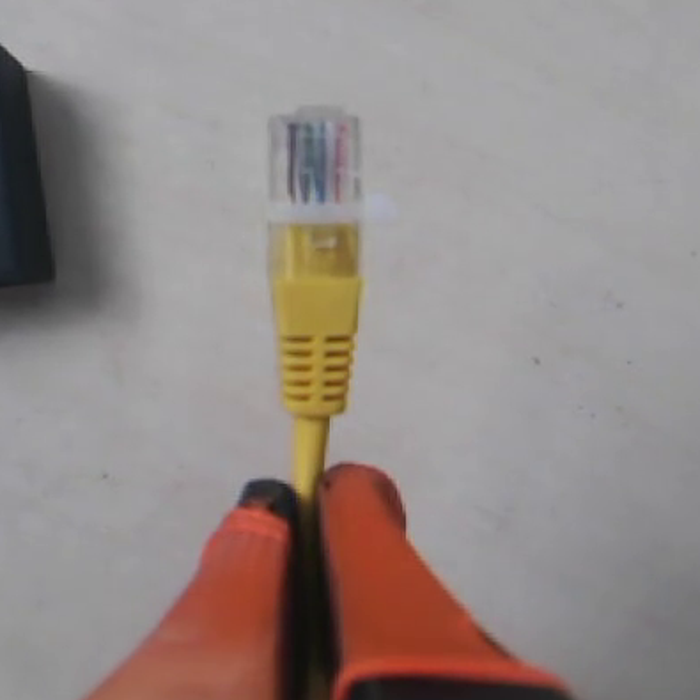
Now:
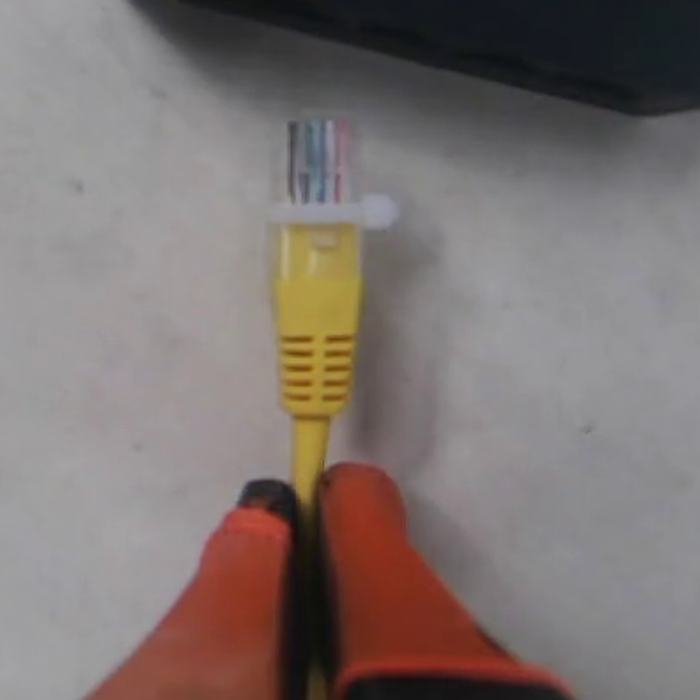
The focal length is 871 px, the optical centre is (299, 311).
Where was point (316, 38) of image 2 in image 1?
out of view
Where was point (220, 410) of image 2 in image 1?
out of view
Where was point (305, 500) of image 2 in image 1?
on the gripper
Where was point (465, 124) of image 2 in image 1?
out of view
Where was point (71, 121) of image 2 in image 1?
out of view
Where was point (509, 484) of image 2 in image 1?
[73, 545]
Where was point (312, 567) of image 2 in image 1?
on the gripper
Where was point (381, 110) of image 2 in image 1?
out of view
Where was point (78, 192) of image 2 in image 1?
out of view
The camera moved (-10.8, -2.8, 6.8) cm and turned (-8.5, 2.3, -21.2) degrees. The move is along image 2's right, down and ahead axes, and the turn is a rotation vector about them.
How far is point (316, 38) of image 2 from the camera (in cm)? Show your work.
Same point in image 1: out of view, so can't triangulate
Depth ≈ 13.3 cm
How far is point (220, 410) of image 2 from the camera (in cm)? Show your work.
Same point in image 1: out of view, so can't triangulate
Depth ≈ 14.0 cm
